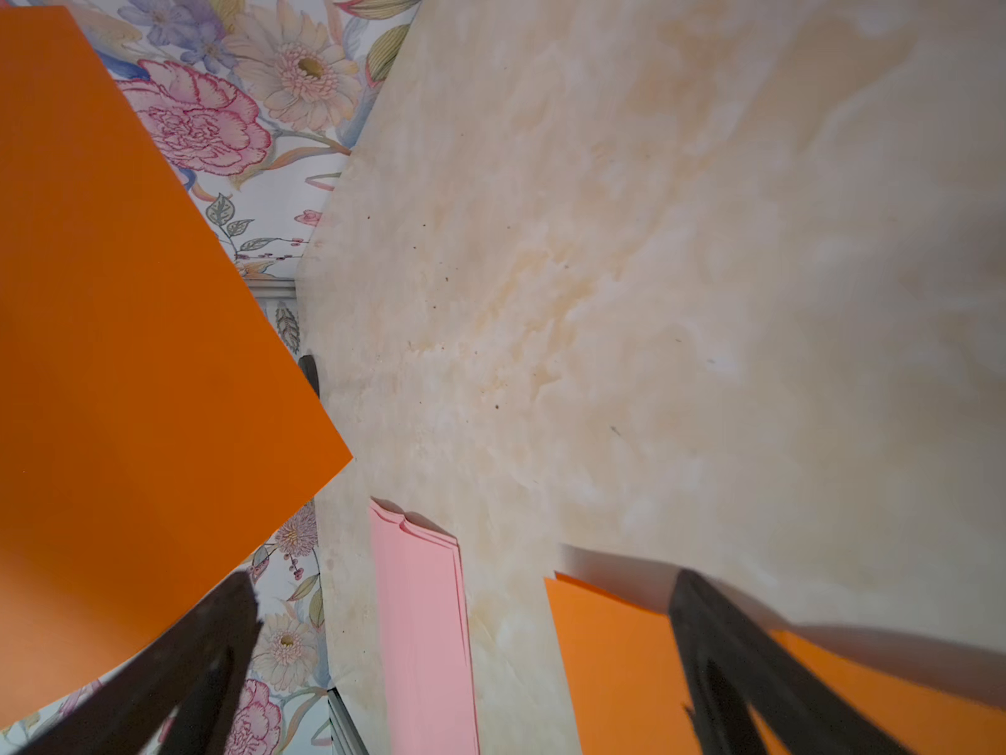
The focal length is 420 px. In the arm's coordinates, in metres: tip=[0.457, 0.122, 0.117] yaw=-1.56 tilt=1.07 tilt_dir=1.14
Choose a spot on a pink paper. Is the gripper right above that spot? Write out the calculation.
Pink paper: at (419, 570)
Where the gripper would land: (722, 505)
Gap right in the picture: about -0.256 m
Gap up in the picture: about -0.145 m
Picture right, in the arm's axes = (cos(yaw), sin(yaw)) = (cos(-1.56), sin(-1.56)) = (0.011, -1.000)
Picture up, in the arm's axes = (-sin(yaw), cos(yaw)) = (1.000, 0.011)
Move = gap right * picture right + gap up * picture up = -0.256 * (0.011, -1.000) + (-0.145) * (1.000, 0.011) = (-0.148, 0.254) m
Target = tip + move = (0.457, 0.122) + (-0.148, 0.254) = (0.309, 0.376) m
Distance to move = sqrt((-0.148)^2 + 0.254^2) = 0.294 m
Lined up (within 0.02 m)? 0.294 >= 0.02, so no
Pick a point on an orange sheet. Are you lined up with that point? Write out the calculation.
Orange sheet: at (92, 465)
Where the gripper would land: (722, 505)
Gap right in the picture: about -0.153 m
Gap up in the picture: about 0.003 m
Picture right, in the arm's axes = (cos(yaw), sin(yaw)) = (cos(-1.56), sin(-1.56)) = (0.011, -1.000)
Picture up, in the arm's axes = (-sin(yaw), cos(yaw)) = (1.000, 0.011)
Move = gap right * picture right + gap up * picture up = -0.153 * (0.011, -1.000) + 0.003 * (1.000, 0.011) = (0.001, 0.153) m
Target = tip + move = (0.457, 0.122) + (0.001, 0.153) = (0.458, 0.275) m
Distance to move = sqrt(0.001^2 + 0.153^2) = 0.153 m
Lined up (within 0.02 m)? 0.153 >= 0.02, so no
